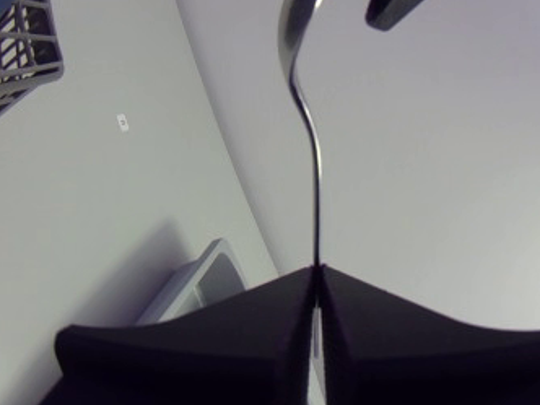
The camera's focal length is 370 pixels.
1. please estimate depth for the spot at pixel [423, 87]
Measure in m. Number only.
0.537
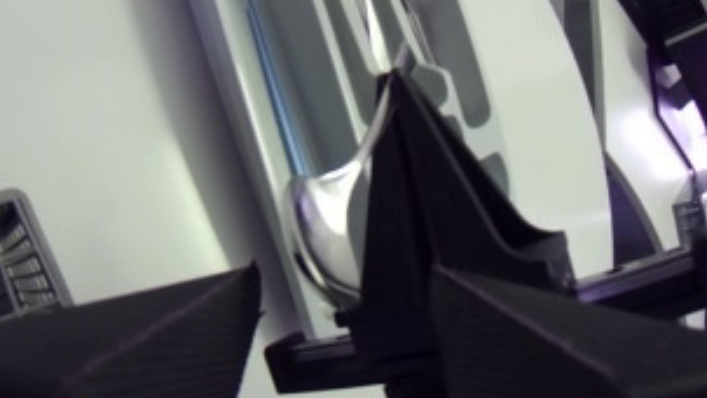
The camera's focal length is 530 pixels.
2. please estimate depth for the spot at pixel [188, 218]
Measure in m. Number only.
0.331
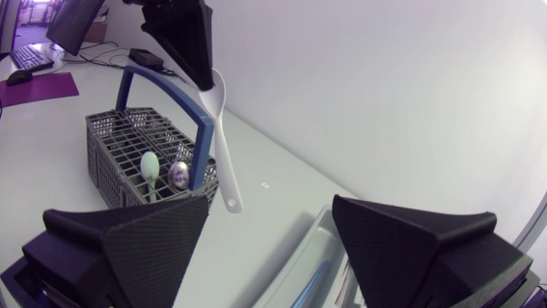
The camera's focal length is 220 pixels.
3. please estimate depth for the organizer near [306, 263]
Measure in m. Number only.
0.380
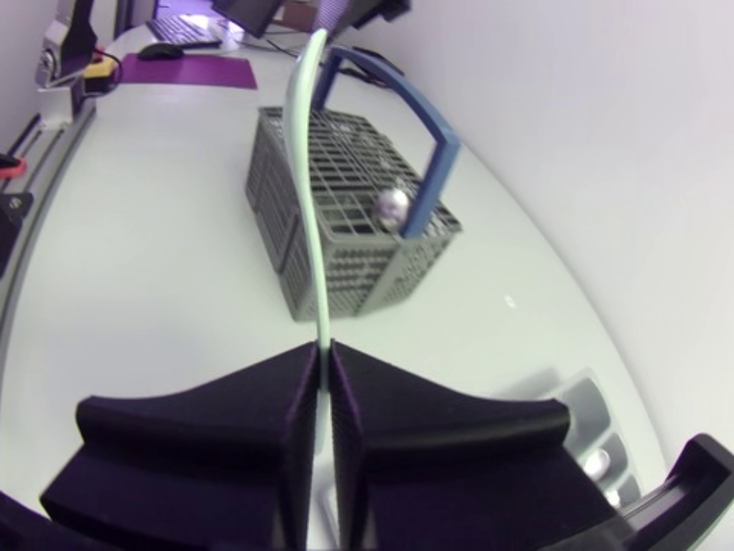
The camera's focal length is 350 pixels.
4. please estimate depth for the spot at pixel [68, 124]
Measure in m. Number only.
0.320
